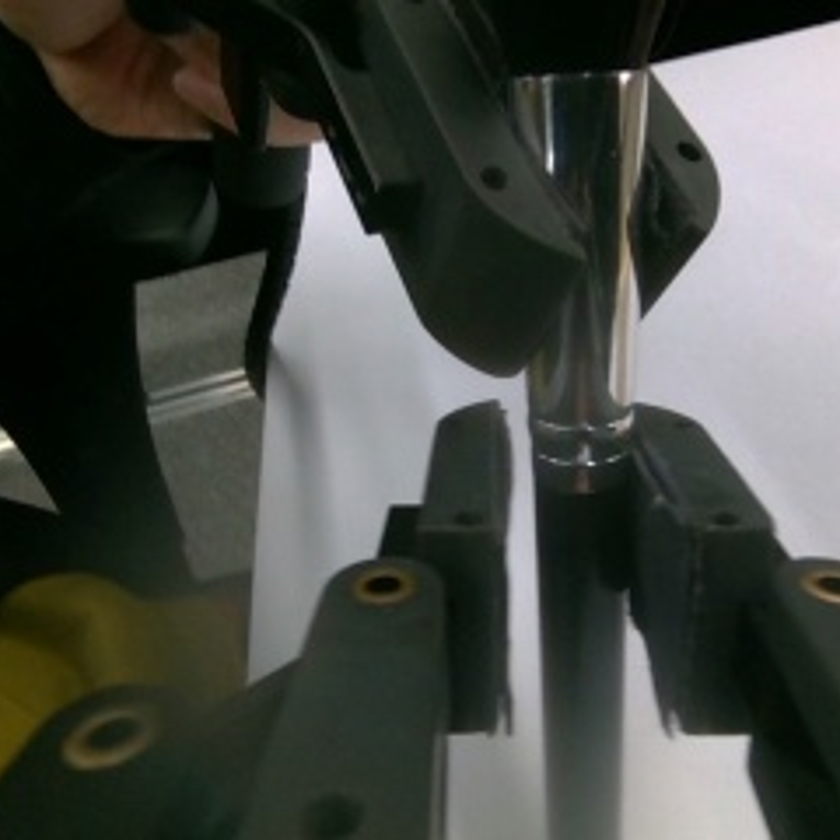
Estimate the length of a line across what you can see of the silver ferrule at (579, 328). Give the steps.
Physical span ≈ 4.2 cm
Endpoints: (579, 75), (579, 491)
Apparent span = 491 - 75 = 416 px
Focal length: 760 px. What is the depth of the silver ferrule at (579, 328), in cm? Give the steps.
Depth = focal length · physical span / apparent span = 760 · 4.2 / 416 = 7.7 cm
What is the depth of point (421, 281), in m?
0.089
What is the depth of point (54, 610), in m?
0.318
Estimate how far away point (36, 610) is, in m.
0.319
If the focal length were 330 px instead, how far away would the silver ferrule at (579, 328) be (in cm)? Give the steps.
Depth = focal length · physical span / apparent span = 330 · 4.2 / 416 = 3.3 cm
